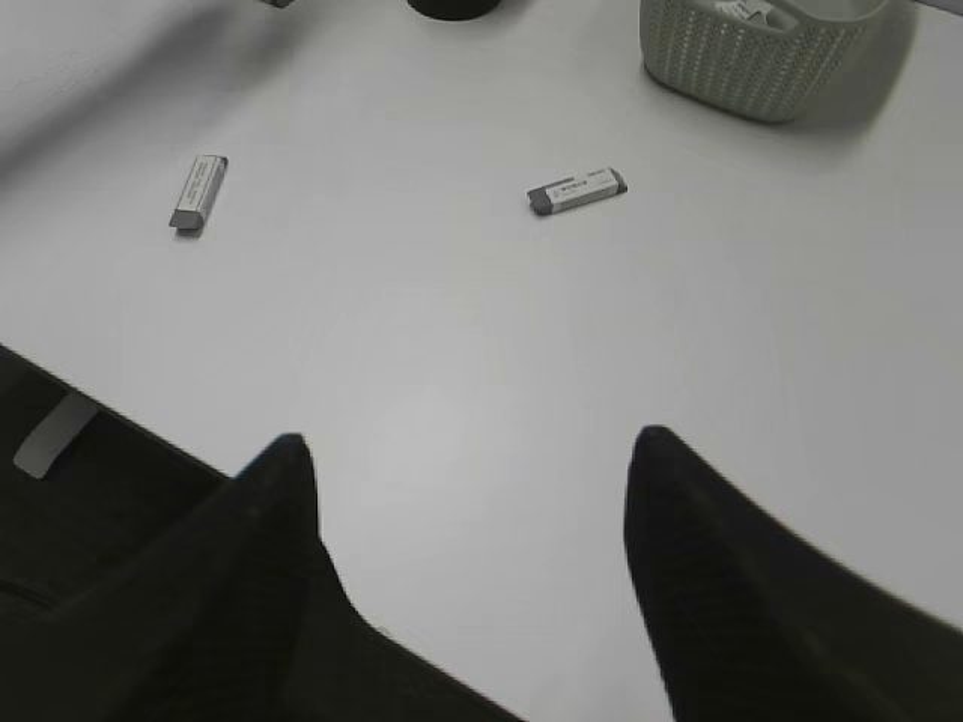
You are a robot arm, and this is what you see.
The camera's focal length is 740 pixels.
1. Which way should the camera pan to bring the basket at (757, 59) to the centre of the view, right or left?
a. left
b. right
b. right
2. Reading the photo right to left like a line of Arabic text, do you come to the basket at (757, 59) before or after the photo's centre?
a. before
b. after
a. before
